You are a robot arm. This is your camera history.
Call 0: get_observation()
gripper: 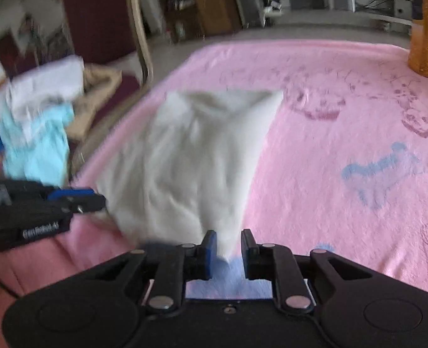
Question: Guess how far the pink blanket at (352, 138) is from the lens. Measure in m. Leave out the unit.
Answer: 0.265

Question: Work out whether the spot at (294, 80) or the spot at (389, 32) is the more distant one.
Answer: spot at (389, 32)

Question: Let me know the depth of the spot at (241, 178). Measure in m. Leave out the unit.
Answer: 0.233

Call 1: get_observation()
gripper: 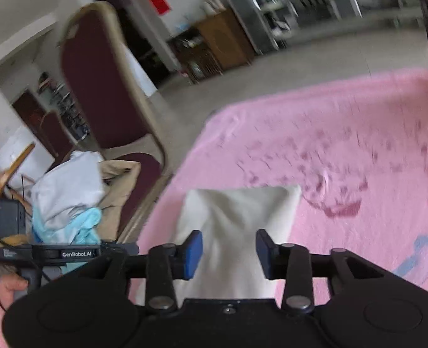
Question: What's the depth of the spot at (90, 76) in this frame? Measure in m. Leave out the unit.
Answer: 0.603

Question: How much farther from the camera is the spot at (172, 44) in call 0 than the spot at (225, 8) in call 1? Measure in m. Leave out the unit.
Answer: 0.572

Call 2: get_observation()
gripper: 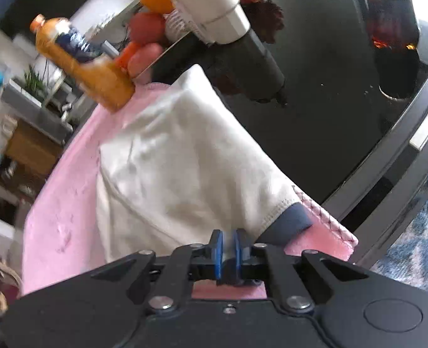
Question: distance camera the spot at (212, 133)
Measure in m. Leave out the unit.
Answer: 0.199

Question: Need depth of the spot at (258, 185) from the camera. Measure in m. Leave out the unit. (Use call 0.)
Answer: 0.257

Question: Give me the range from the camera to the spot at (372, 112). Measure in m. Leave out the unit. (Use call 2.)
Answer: 0.163

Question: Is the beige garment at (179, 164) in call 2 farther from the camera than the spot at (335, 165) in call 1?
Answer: nope

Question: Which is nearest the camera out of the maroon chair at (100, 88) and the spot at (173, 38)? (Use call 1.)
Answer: maroon chair at (100, 88)

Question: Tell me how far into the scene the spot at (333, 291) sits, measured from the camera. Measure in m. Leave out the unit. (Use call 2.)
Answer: 0.057

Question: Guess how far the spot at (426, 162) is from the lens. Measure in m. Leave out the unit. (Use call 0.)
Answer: 0.202

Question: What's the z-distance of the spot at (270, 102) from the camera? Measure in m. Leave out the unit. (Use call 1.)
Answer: 0.579

